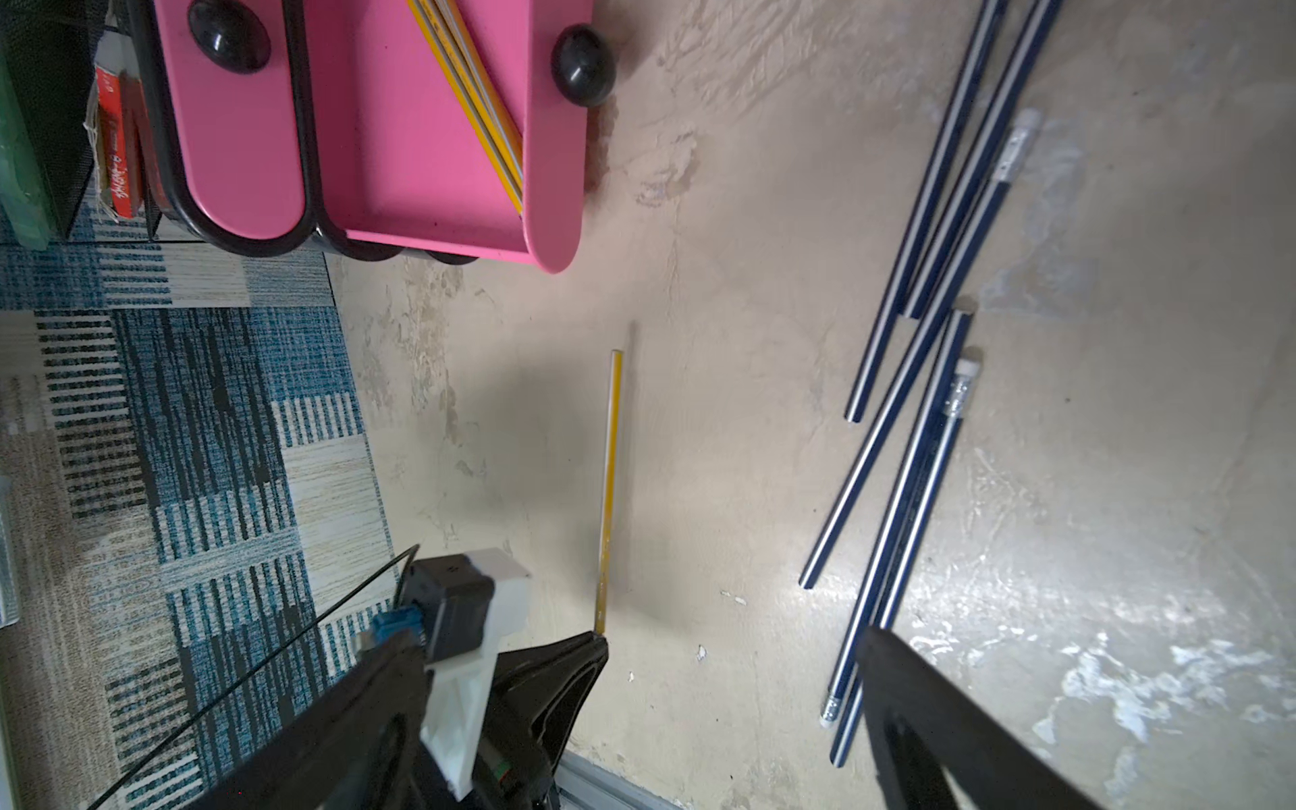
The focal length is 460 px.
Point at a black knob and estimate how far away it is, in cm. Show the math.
Location: (582, 63)
Edges: (552, 75), (613, 57)
Span in the image = sqrt((613 - 552)^2 + (75 - 57)^2) = 64 px
Physical span ≈ 2.9 cm
Distance = focal length * physical span / span in the image = 460 * 2.9 / 64 = 20.8 cm
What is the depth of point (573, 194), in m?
0.251
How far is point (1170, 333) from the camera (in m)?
0.132
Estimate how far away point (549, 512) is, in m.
0.378
